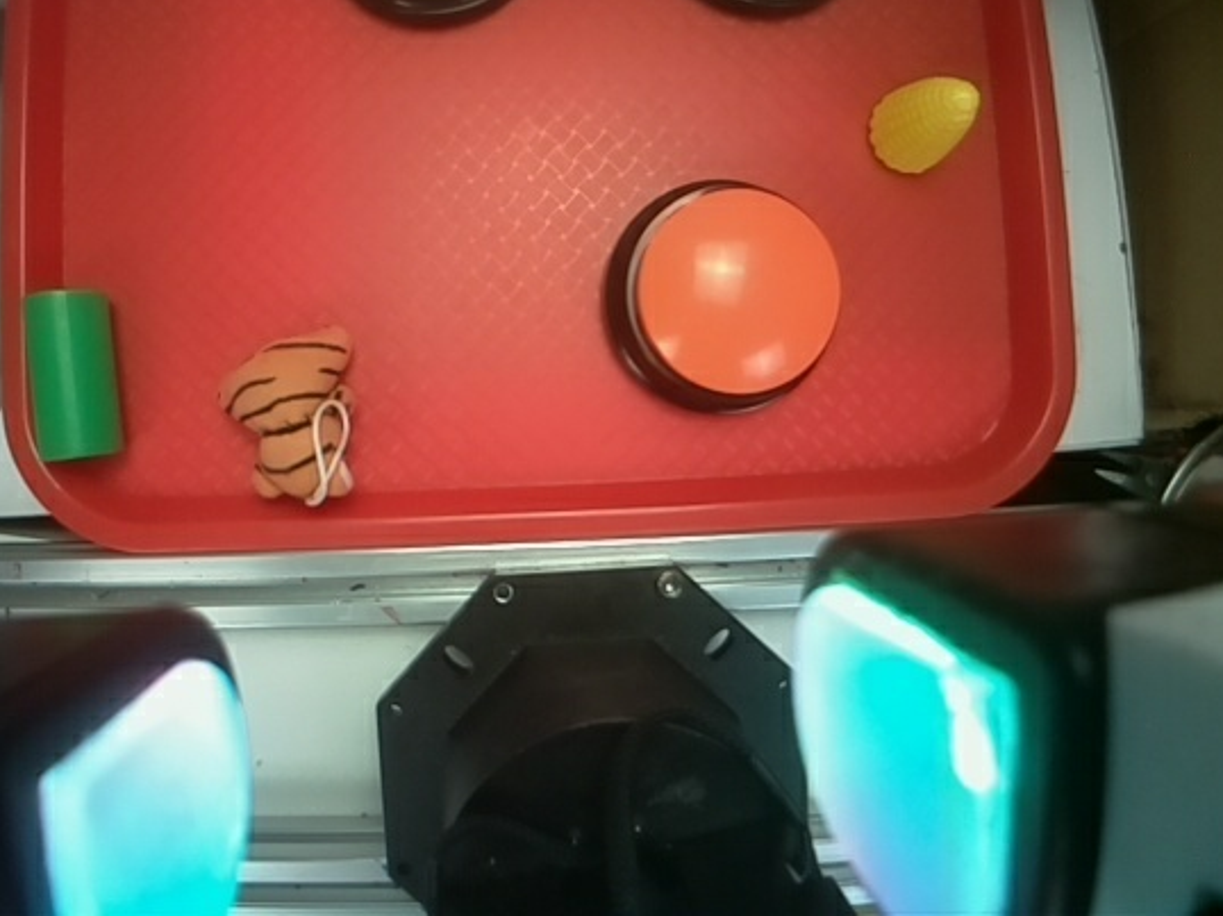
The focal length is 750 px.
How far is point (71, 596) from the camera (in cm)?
28.2
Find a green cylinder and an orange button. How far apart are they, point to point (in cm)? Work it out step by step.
Green cylinder: pixel (76, 373), depth ≈ 26.3 cm
Orange button: pixel (739, 292), depth ≈ 25.2 cm
Offset in the image plane ≈ 23.5 cm
Depth offset = 26.3 - 25.2 = 1.1 cm
Total distance = sqrt(offset in the image plane^2 + depth offset^2) = sqrt(23.5^2 + 1.1^2) = 23.5 cm
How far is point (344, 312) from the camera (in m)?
0.283
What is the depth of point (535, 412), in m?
0.283
